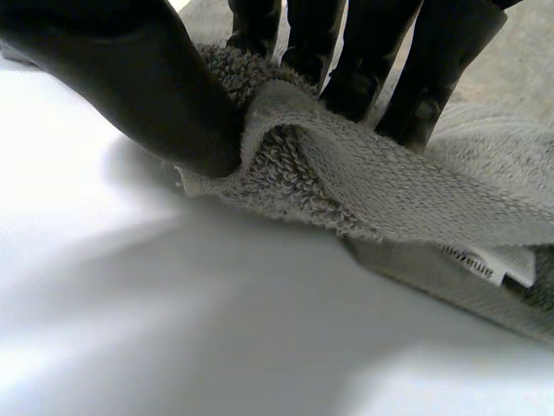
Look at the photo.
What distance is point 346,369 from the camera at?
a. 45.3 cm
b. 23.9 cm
b
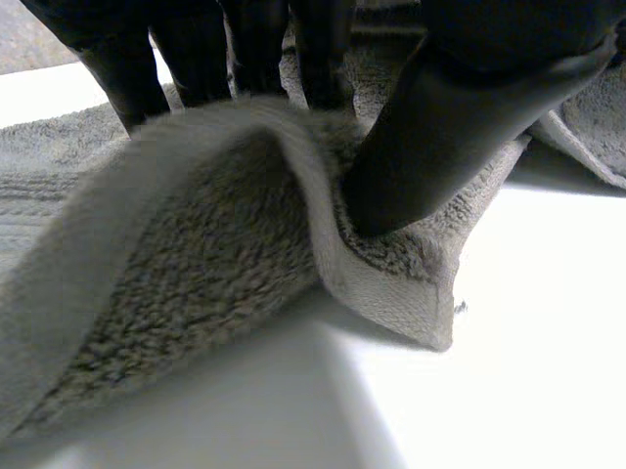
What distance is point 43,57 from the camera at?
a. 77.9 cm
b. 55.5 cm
b
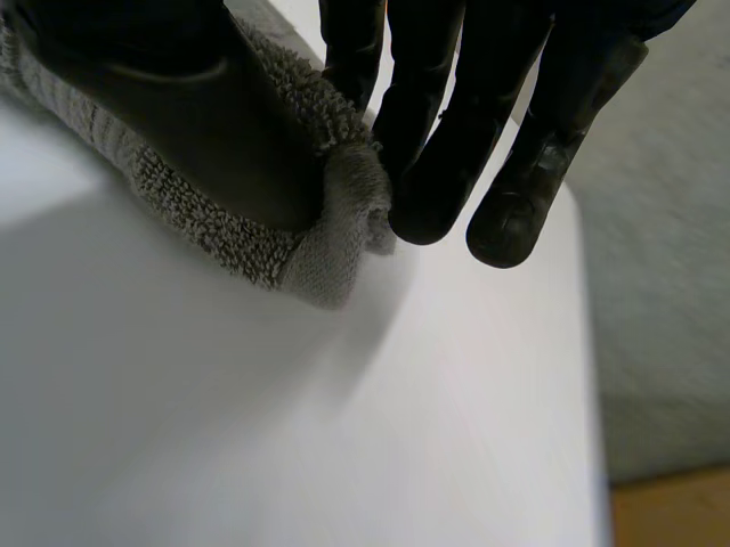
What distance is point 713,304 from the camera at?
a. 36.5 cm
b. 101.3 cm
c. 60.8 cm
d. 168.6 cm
c
